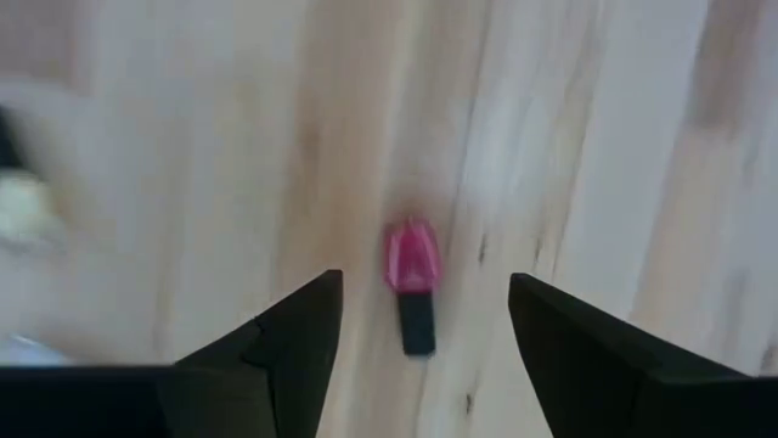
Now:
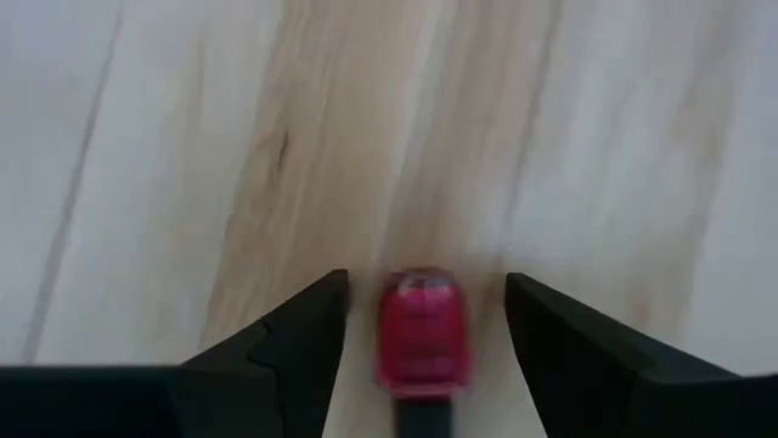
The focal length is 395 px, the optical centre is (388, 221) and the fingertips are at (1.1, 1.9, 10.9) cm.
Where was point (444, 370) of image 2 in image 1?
[426, 274]
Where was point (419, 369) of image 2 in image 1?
[411, 274]
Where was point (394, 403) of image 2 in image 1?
[396, 294]
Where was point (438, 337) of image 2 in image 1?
[421, 257]
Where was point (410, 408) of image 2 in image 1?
[406, 297]
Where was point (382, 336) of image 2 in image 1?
[388, 260]
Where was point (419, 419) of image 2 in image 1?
[413, 304]
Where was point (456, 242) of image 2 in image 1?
[429, 190]
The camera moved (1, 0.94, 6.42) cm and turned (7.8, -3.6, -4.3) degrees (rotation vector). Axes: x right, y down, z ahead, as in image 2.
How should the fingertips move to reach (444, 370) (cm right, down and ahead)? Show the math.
Same point in image 1: (426, 274)
Lens distortion: small
Corrected for the turn = (426, 274) rotated by (-7.8, 3.6, 4.3) degrees = (446, 335)
Parallax in y = 335 − 370 = -35 px
Pixels from centre = 335 − 221 = 114 px
Depth = (focal length × move down − pixels from centre × move ahead) / parallax = (395 × 0.94 − 114 × 6.42) / (-35) = (371.3 − 731.88) / (-35) = -360.58 / (-35) = 10.3 cm
Right of the camera = (x − centre x) × depth / focal length = (444 − 388) × 10.3 / 395 = 1.5 cm
Down from the camera = (y − centre y) × depth / focal length = (370 − 221) × 10.3 / 395 = 3.9 cm
From the fingertips = (right, down, depth) − fingertips = (1.5, 3.9, 10.3) − (1.1, 1.9, 10.9) = (0.4, 2.0, -0.6) cm
Between the fingers? maybe
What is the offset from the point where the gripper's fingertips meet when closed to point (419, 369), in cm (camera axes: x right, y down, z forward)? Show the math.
Same point in image 1: (411, 274)
Lens distortion: small
Corrected for the turn = (411, 274) rotated by (-7.8, 3.6, 4.3) degrees = (431, 333)
Parallax in y = 333 − 369 = -36 px
Pixels from centre = 333 − 221 = 112 px
Depth = (focal length × move down − pixels from centre × move ahead) / parallax = (395 × 0.94 − 112 × 6.42) / (-36) = (371.3 − 719.04) / (-36) = -347.74 / (-36) = 9.7 cm
Right of the camera = (x − centre x) × depth / focal length = (419 − 388) × 9.7 / 395 = 0.8 cm
Down from the camera = (y − centre y) × depth / focal length = (369 − 221) × 9.7 / 395 = 3.6 cm
From the fingertips = (right, down, depth) − fingertips = (0.8, 3.6, 9.7) − (1.1, 1.9, 10.9) = (-0.3, 1.7, -1.2) cm
Between the fingers? maybe
